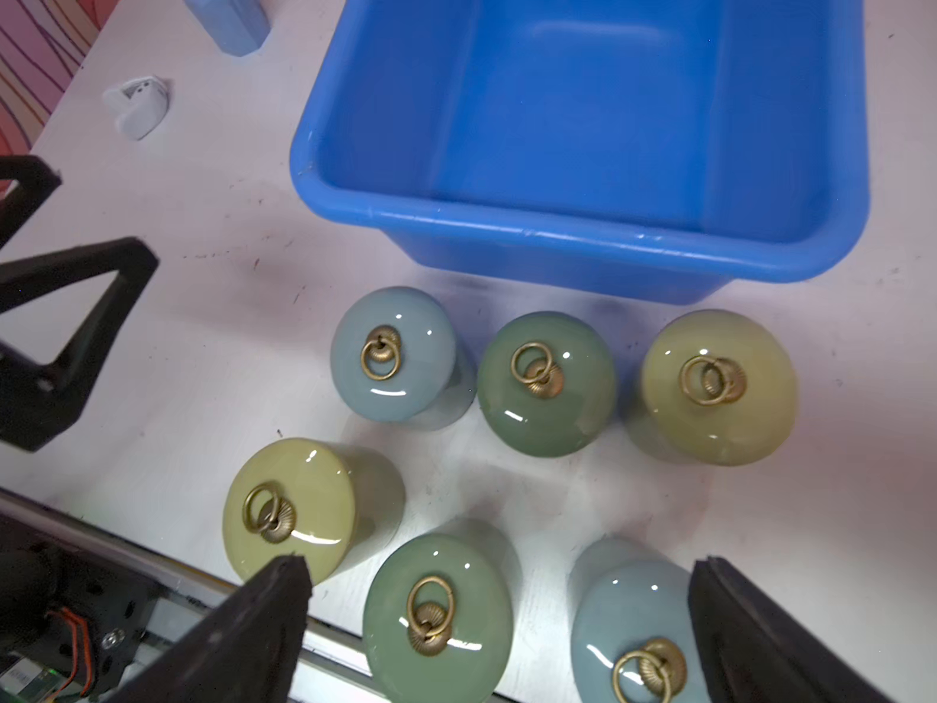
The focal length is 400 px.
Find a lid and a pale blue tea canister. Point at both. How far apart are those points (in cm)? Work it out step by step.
Lid: pixel (546, 373), depth ≈ 21.8 cm
Pale blue tea canister: pixel (401, 363), depth ≈ 23.4 cm
Offset across the image ≈ 8.4 cm
Depth offset = 23.4 - 21.8 = 1.6 cm
Straight-line distance = √(offset across the image² + depth offset²) = √(8.4² + 1.6²) = 8.6 cm
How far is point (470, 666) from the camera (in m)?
0.18
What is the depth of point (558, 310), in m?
0.33
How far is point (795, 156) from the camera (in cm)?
22.9
